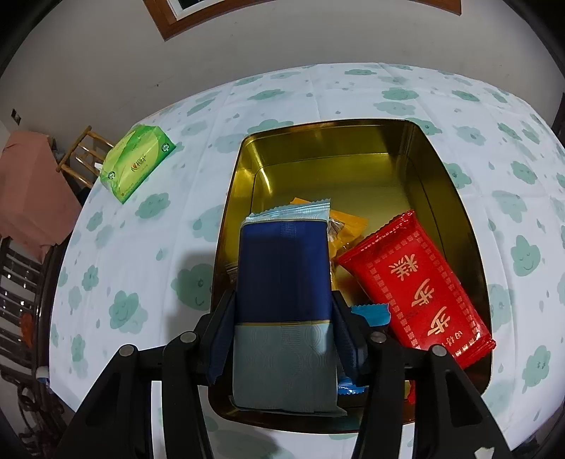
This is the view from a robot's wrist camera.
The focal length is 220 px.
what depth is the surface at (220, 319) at 8.8 cm.
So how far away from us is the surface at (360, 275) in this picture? 12.1 cm.
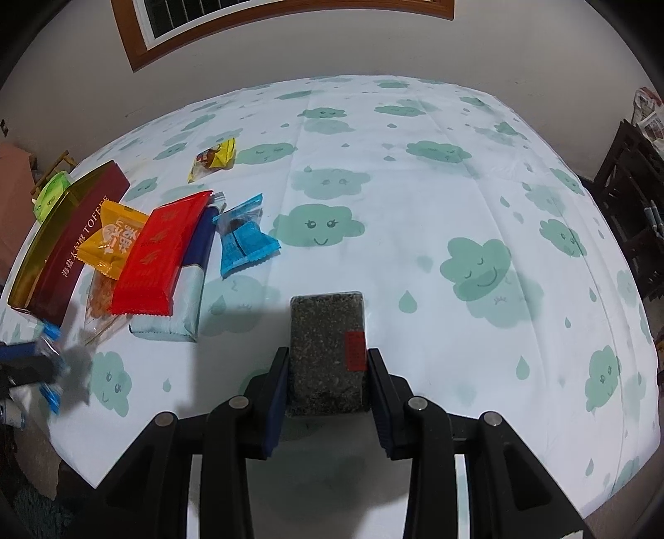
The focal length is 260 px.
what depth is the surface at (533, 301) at 13.4 cm.
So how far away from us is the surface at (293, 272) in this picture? 16.2 cm.
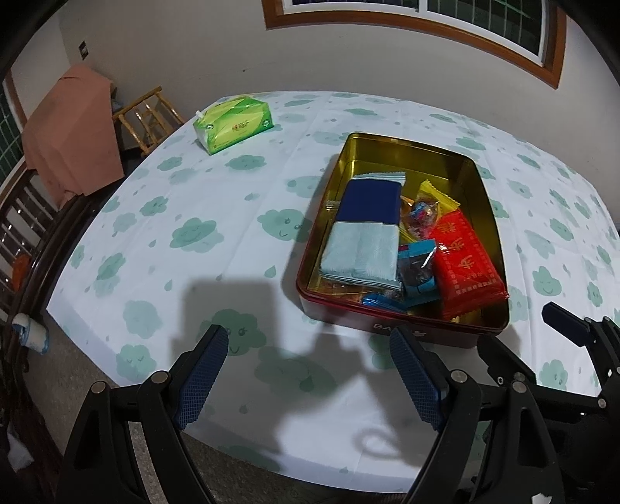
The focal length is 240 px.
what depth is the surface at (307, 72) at 94.5 cm.
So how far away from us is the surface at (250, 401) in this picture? 17.0 cm.
